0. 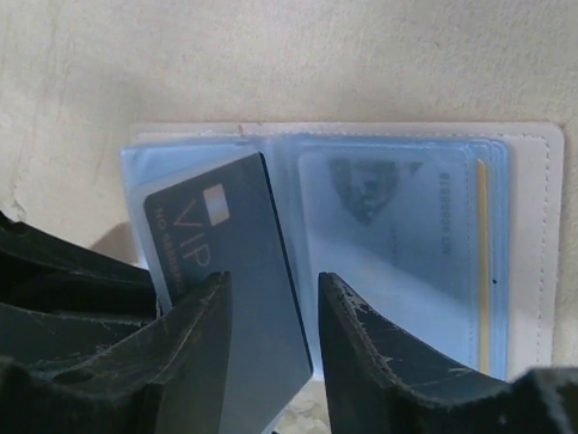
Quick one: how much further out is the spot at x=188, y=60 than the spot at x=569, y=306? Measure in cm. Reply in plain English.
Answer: Depth-wise, the spot at x=188, y=60 exceeds the spot at x=569, y=306 by 4.0 cm.
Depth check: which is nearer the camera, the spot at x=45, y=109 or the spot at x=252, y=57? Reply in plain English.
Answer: Of the two, the spot at x=45, y=109 and the spot at x=252, y=57, the one nearest the camera is the spot at x=252, y=57.
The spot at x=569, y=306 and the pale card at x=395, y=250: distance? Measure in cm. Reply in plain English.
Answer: A straight line from the spot at x=569, y=306 to the pale card at x=395, y=250 would be 5.1 cm long.
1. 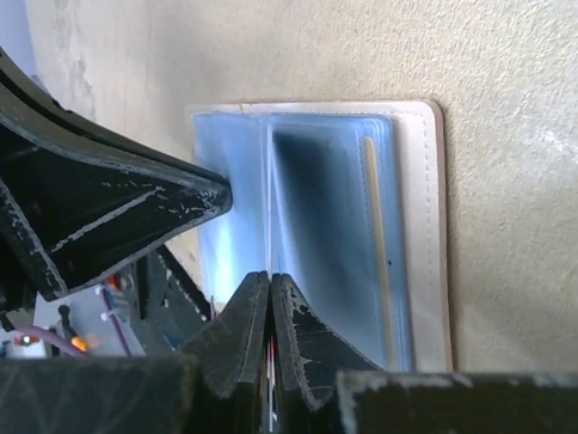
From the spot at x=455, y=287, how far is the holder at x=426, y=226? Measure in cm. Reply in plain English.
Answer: distance from the spot at x=455, y=287 to the holder at x=426, y=226 is roughly 1.9 cm
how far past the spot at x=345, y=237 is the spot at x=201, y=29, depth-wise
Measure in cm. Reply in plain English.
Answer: The spot at x=201, y=29 is more remote from the camera than the spot at x=345, y=237 by 5.6 cm.
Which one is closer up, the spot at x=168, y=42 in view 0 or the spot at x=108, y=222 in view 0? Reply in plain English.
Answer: Looking at the spot at x=168, y=42 in view 0 and the spot at x=108, y=222 in view 0, what sits nearer the lens is the spot at x=168, y=42 in view 0.
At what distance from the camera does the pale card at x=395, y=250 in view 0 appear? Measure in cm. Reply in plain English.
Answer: The camera sees the pale card at x=395, y=250 in view 0 at a depth of 16.5 cm.
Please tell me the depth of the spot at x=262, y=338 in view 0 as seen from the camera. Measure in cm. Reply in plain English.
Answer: The scene depth at the spot at x=262, y=338 in view 0 is 17.1 cm.
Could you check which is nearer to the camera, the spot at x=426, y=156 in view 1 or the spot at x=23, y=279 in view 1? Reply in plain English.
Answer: The nearer to the camera, of the spot at x=426, y=156 in view 1 and the spot at x=23, y=279 in view 1, is the spot at x=426, y=156 in view 1.
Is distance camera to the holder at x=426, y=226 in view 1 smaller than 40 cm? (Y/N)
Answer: Y
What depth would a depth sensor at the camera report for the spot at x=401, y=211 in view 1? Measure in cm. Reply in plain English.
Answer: The depth of the spot at x=401, y=211 in view 1 is 15.1 cm.
